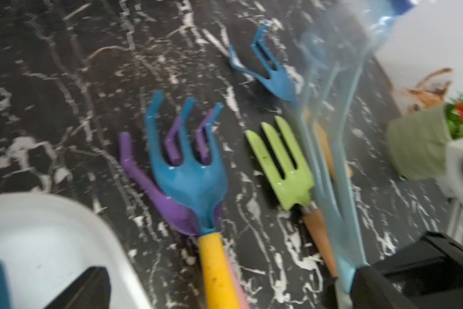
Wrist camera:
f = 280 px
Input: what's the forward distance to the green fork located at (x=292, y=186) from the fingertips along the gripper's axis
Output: 183 millimeters
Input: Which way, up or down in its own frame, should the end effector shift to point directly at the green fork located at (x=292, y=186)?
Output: down
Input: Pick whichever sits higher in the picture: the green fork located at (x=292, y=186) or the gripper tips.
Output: the green fork located at (x=292, y=186)
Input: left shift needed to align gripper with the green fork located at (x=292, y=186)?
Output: no
